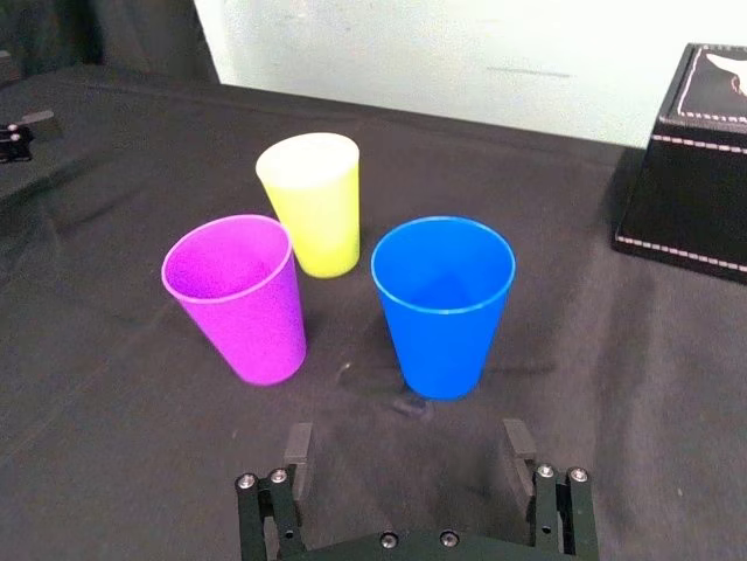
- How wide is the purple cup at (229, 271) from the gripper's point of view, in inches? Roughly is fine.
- About 2 in
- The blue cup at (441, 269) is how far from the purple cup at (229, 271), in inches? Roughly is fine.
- About 5 in
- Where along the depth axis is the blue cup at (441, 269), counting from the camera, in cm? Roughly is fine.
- About 24 cm
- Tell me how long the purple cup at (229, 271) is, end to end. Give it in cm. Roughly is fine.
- About 9 cm
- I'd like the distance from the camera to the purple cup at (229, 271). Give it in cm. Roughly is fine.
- About 26 cm
